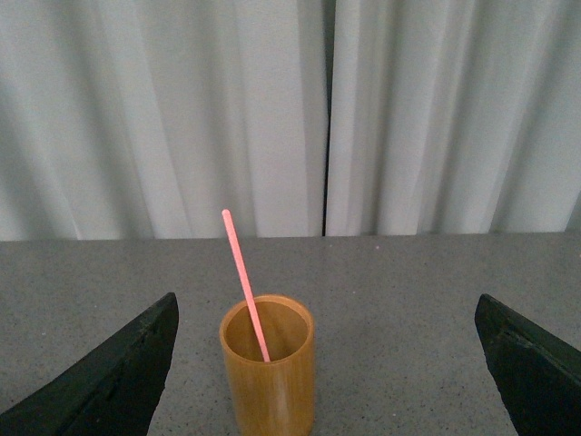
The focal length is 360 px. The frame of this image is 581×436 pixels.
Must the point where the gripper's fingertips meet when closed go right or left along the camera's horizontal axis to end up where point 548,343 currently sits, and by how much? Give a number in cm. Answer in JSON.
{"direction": "right", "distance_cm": 4.8}

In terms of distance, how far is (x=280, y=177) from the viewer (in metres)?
0.608

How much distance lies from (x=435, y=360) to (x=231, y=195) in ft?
1.392

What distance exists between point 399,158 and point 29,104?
592mm

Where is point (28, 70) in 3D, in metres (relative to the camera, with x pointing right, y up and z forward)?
(-0.381, 0.221, 0.520)

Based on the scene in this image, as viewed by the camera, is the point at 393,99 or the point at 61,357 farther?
the point at 393,99

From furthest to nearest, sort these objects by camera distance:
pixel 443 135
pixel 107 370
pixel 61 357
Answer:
pixel 443 135, pixel 61 357, pixel 107 370

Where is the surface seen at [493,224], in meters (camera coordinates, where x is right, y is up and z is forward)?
(0.393, -0.004, 0.699)

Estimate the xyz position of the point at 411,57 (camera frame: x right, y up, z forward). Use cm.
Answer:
(17.8, 24.4, 53.0)

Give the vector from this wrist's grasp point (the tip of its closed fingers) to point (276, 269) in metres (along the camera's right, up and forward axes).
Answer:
(-0.032, -0.052, 0.481)

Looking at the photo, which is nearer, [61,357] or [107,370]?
[107,370]

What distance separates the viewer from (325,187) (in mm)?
651

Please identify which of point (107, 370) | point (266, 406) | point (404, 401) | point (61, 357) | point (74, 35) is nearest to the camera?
point (107, 370)

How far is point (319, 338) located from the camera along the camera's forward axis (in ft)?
1.493

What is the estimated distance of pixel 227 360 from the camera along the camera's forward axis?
0.956 ft

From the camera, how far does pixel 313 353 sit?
1.017 ft

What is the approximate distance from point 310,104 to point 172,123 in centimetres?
21.4

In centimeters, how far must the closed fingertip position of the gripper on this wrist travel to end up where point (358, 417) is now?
32.1

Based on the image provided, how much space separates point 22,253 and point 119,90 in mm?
349

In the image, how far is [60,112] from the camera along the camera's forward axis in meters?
0.556

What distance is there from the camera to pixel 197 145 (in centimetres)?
58.6

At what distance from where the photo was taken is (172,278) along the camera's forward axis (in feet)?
1.859

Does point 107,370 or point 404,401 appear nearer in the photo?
point 107,370

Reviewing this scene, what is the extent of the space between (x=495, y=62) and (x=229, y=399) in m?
0.592

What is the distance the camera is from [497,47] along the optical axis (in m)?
0.531

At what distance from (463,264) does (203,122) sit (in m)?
0.476

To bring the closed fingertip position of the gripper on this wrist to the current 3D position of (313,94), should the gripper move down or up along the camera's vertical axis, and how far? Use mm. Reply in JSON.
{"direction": "up", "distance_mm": 215}
